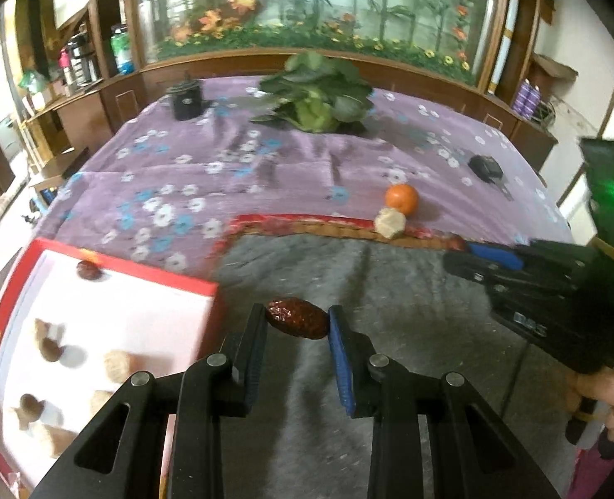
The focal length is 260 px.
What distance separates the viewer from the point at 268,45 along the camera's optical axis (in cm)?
89.5

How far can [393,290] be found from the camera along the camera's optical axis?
190 millimetres

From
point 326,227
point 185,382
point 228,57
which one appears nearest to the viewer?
point 185,382

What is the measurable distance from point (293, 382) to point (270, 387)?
0.048ft

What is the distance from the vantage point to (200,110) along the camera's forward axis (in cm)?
37.0

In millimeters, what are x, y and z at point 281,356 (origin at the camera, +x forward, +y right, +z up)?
(154, -16, -69)

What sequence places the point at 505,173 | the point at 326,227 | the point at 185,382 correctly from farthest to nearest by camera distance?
1. the point at 505,173
2. the point at 326,227
3. the point at 185,382

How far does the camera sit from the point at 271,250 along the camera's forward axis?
0.201 meters

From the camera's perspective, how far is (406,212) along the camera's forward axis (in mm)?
229

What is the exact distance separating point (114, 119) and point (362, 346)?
60.72 inches

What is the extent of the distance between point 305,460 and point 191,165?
0.313 m

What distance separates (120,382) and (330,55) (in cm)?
124.2

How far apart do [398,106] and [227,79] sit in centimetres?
39.0

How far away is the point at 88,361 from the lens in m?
0.126

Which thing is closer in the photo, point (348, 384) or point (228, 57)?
point (348, 384)

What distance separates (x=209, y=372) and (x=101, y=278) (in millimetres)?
183

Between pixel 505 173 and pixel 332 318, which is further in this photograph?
pixel 505 173

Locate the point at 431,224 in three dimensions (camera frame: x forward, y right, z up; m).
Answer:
(0.237, 0.127, 0.025)

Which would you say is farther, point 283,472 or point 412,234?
point 412,234

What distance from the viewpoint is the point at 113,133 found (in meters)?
0.997

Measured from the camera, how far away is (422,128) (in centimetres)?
39.6

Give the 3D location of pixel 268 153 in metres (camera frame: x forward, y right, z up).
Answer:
(0.299, -0.047, 0.119)

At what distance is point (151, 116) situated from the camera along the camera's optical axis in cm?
36.7
